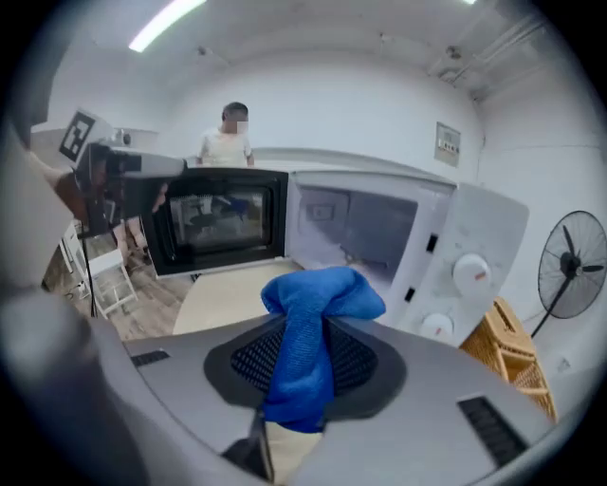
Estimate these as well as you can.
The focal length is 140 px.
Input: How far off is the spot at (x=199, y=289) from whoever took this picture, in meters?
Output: 0.271
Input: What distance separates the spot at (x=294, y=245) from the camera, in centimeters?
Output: 41.0
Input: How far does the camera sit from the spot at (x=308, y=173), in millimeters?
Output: 296
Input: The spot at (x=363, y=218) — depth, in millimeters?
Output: 486
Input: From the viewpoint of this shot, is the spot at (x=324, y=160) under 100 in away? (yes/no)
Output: yes
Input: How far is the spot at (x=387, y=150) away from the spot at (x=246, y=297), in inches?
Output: 82.6
